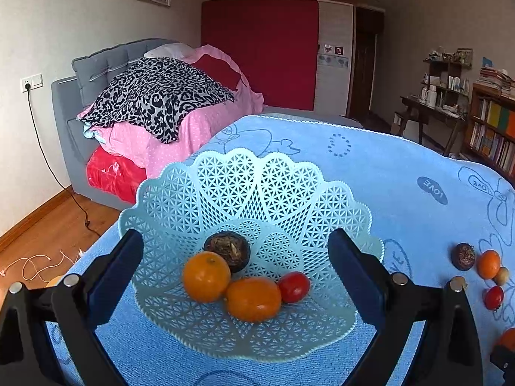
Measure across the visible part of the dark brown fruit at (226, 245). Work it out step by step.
True size ≈ 3.9 cm
Opposite edges: (212, 234), (248, 262)
Size in the image = √((248 − 212)² + (262 − 234)²) = 46 px
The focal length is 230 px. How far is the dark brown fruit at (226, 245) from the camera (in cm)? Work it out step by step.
Distance = focal length × true size ÷ size in the image = 230 × 3.9 ÷ 46 = 19.5 cm
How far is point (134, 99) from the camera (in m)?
1.130
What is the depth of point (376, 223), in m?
0.237
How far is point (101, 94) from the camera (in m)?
1.309
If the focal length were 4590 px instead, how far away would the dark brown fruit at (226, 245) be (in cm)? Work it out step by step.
Distance = focal length × true size ÷ size in the image = 4590 × 3.9 ÷ 46 = 389.2 cm
